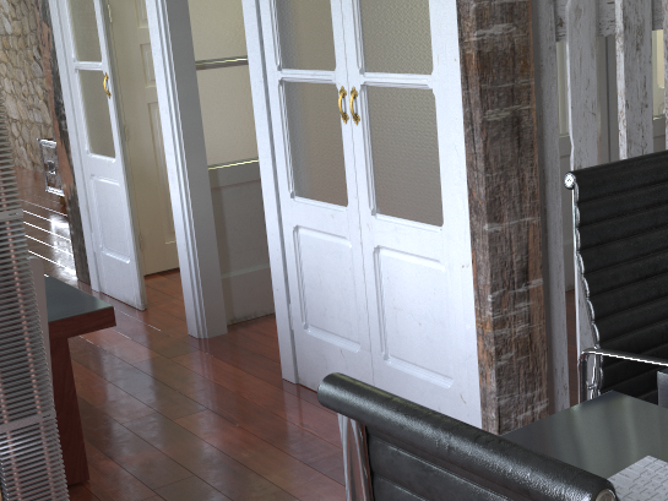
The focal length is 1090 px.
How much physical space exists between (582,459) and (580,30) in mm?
1440

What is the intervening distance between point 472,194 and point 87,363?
8.27ft

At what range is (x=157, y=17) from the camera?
177 inches

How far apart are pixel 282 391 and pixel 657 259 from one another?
6.42 feet

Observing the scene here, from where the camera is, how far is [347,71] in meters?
3.44

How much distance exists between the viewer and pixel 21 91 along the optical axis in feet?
33.2

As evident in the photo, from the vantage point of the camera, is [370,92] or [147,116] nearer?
[370,92]

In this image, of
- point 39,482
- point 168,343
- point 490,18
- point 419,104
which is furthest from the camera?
point 168,343

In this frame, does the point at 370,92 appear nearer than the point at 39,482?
No

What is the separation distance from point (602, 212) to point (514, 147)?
33 centimetres

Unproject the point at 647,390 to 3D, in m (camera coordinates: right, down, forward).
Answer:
(0.71, 0.32, 2.41)

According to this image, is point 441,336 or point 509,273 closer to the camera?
point 509,273

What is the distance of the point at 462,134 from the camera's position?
301 centimetres

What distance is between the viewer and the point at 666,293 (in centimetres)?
244

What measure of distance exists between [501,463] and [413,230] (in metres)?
2.35

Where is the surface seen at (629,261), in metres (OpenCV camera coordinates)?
(0.67, 0.02, 2.41)

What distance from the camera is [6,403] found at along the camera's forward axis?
208 centimetres

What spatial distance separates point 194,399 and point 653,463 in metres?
2.75

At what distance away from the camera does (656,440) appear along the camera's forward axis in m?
1.64

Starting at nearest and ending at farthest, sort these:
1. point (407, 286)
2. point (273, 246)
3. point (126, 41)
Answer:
point (407, 286) → point (273, 246) → point (126, 41)

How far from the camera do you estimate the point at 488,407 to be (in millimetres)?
2724

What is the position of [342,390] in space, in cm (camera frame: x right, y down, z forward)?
(1, 15, 120)

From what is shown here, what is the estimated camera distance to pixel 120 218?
535 centimetres
